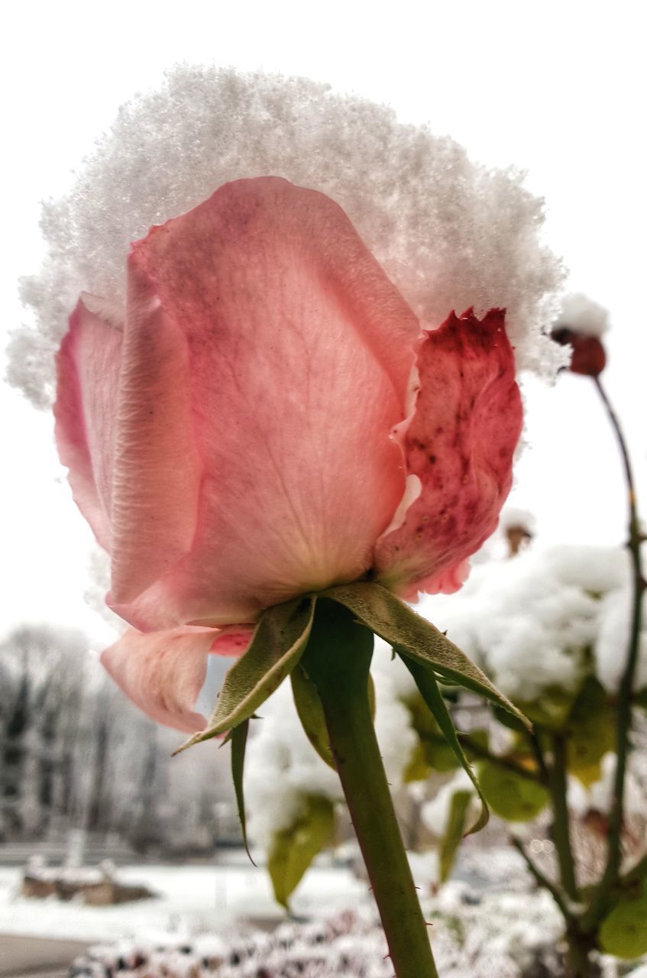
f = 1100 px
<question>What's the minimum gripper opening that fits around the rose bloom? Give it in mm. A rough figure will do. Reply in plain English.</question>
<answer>It measures about 58 mm.</answer>
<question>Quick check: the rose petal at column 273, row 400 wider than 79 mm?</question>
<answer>no</answer>
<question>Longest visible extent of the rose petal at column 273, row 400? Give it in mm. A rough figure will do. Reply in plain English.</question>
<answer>About 53 mm, I think.</answer>
